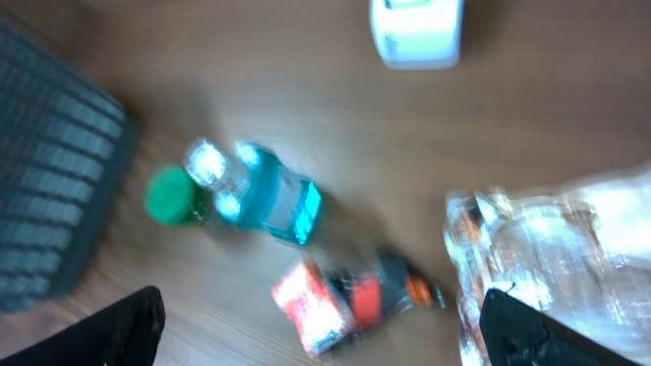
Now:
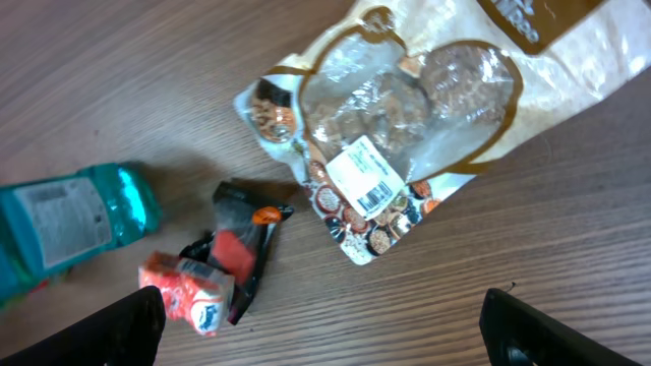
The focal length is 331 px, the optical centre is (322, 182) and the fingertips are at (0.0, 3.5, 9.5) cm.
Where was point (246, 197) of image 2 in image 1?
[406, 266]
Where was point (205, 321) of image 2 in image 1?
[320, 342]
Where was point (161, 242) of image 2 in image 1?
[303, 255]
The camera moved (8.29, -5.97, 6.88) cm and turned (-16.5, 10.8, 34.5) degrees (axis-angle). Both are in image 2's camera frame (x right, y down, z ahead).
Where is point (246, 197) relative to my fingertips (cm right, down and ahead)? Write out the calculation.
Same point in image 1: (406, 266)
Lens distortion: small
Corrected for the turn = (406, 266) rotated by (16.5, -10.8, -34.5) degrees = (348, 132)
Shift in x = 348 - 246 = 102 px
Pixels from centre = 348 - 322 = 26 px
Depth = (focal length * move right - pixels from centre * move ahead) / shift = (331 * 8.29 - 26 * 6.88) / 102 = (2743.99 - 178.88) / 102 = 2565.11 / 102 = 25.1 cm
Right of the camera = (x - centre x) * depth / focal length = (246 - 322) * 25.1 / 331 = -5.8 cm
Down from the camera = (y - centre y) * depth / focal length = (197 - 182) * 25.1 / 331 = 1.1 cm
Offset = (right, down, depth) - fingertips = (-5.8, 1.1, 25.1) - (0.0, 3.5, 9.5) = (-5.8, -2.4, 15.6) cm
Between the fingers? no
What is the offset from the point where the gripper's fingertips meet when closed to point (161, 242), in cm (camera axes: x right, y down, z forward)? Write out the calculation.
Same point in image 1: (303, 255)
Lens distortion: small
Corrected for the turn = (303, 255) rotated by (16.5, -10.8, -34.5) degrees = (261, 181)
Shift in x = 261 - 161 = 100 px
Pixels from centre = 261 - 322 = -61 px
Depth = (focal length * move right - pixels from centre * move ahead) / shift = (331 * 8.29 - (-61) * 6.88) / 100 = (2743.99 - (-419.68)) / 100 = 3163.67 / 100 = 31.6 cm
Right of the camera = (x - centre x) * depth / focal length = (161 - 322) * 31.6 / 331 = -15.4 cm
Down from the camera = (y - centre y) * depth / focal length = (242 - 182) * 31.6 / 331 = 5.7 cm
Offset = (right, down, depth) - fingertips = (-15.4, 5.7, 31.6) - (0.0, 3.5, 9.5) = (-15.4, 2.2, 22.1) cm
Between the fingers? no
